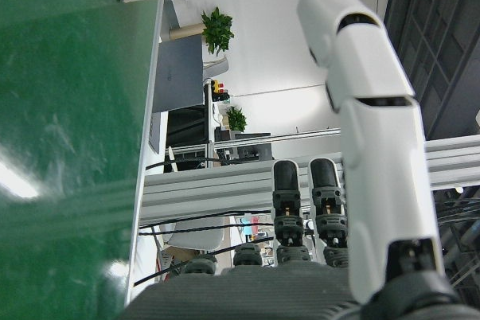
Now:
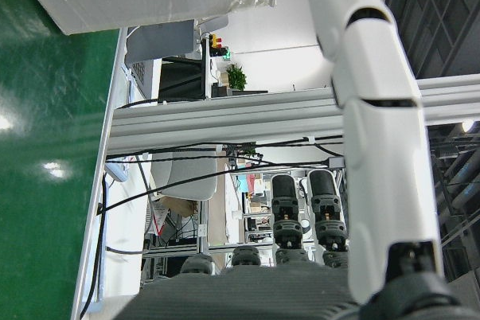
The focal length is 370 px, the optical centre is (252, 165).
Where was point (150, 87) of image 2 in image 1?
[158, 138]
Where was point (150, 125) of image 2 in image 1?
[173, 193]
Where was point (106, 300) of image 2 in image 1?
out of view
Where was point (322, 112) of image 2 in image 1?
hidden
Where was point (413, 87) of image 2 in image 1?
moved
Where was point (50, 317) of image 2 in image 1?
out of view
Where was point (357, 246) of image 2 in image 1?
on the gripper
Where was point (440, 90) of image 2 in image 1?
out of view
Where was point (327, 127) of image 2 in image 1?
hidden
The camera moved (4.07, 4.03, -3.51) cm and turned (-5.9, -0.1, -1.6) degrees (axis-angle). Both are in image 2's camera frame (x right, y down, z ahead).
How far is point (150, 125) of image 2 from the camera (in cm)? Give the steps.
In image 1: (173, 193)
Lens distortion: small
With the camera's turn undone = (173, 193) rotated by (5.9, 0.1, 1.6) degrees = (174, 153)
Shift in y = 153 - 125 = 28 px
Pixels from centre = 153 - 165 = -12 px
Depth = (focal length * move down - pixels from centre * move ahead) / shift = (370 * 4.03 - (-12) * (-3.51)) / 28 = (1491.1 - 42.12) / 28 = 1448.98 / 28 = 51.7 cm
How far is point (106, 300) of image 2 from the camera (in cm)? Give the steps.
In image 1: out of view, so can't triangulate
Depth by eye: about 84.6 cm
